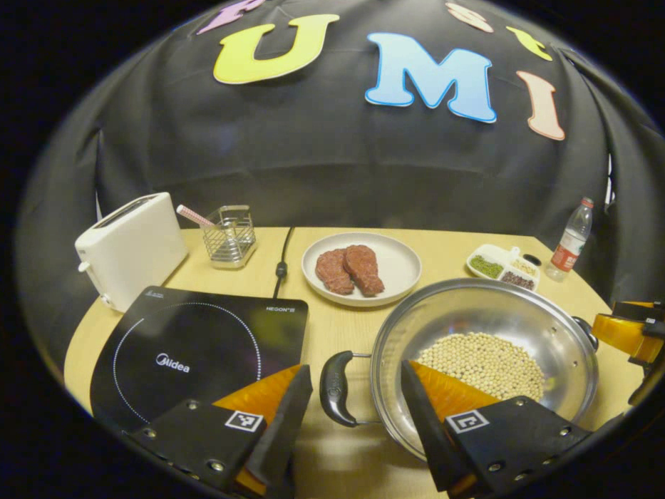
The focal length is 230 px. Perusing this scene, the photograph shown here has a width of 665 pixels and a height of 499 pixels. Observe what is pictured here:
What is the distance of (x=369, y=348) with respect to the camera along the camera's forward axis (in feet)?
0.908

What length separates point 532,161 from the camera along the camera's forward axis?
46.9 centimetres

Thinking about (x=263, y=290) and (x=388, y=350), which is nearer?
(x=388, y=350)

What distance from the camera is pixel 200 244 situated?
55.1 cm

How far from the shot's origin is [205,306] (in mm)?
271

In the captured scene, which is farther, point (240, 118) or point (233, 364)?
point (240, 118)

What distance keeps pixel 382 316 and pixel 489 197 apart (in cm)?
55.6

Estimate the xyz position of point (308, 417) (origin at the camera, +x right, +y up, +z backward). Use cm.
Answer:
(-3.3, -20.4, -18.2)

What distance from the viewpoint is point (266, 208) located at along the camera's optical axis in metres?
0.617

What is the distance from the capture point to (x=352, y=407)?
0.192m

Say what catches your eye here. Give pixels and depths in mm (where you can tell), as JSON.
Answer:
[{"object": "black induction cooktop", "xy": [201, 348], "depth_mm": 207}, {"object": "white toaster", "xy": [130, 249]}, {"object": "wire basket", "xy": [229, 234]}, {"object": "steel pot", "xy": [536, 327], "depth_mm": 203}]

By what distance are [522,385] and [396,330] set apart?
20.0 centimetres

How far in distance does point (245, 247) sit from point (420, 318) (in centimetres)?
38.7

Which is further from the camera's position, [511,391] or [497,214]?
[497,214]

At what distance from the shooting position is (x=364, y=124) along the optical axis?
48.4 cm

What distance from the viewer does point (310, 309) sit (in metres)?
0.351

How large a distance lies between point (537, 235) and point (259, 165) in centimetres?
98.8

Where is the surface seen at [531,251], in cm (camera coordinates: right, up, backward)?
(59.9, 0.1, -49.7)
